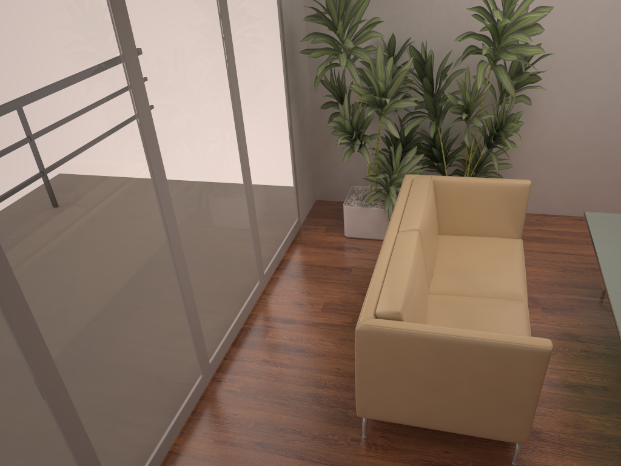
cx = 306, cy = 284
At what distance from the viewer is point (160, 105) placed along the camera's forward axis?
254 cm

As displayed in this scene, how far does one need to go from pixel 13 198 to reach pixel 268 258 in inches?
101

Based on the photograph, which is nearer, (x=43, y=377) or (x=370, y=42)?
(x=43, y=377)

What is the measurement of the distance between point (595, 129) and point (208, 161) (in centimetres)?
324

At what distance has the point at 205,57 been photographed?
2.91 meters

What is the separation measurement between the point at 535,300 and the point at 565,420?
1114 millimetres

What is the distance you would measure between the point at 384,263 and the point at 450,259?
89 centimetres

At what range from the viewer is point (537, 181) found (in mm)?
4727

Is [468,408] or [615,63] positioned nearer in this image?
[468,408]

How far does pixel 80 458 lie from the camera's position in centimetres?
222

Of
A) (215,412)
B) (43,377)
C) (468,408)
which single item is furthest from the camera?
(215,412)

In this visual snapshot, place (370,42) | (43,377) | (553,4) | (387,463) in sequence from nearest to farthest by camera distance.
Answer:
1. (43,377)
2. (387,463)
3. (553,4)
4. (370,42)

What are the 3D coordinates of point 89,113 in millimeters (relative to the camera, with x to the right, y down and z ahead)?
(-840, -665, 2071)

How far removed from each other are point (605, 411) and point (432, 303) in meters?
1.11

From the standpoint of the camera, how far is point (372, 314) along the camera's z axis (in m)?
2.56

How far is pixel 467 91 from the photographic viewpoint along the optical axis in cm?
363

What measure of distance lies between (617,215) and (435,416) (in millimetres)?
2089

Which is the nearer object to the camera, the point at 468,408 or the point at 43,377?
the point at 43,377

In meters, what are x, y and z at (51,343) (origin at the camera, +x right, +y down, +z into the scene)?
(-0.95, 0.22, 2.00)

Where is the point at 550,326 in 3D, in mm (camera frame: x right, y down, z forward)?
(1642, 281, 3607)

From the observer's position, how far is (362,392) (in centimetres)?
274

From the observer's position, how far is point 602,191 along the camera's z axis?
15.2 feet

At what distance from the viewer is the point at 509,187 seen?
3660mm
